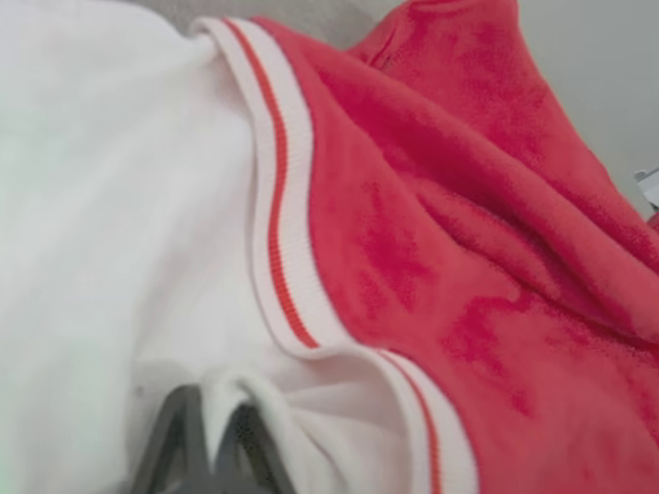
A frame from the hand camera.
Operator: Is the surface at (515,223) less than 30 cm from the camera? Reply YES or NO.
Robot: YES
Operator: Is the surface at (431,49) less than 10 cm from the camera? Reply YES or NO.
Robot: NO
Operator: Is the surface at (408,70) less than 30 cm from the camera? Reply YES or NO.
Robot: YES
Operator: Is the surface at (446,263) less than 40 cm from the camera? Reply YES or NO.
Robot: YES
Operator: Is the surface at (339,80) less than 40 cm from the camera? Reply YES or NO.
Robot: YES
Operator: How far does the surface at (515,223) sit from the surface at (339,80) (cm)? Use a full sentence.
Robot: The distance from the surface at (339,80) to the surface at (515,223) is 8 cm.
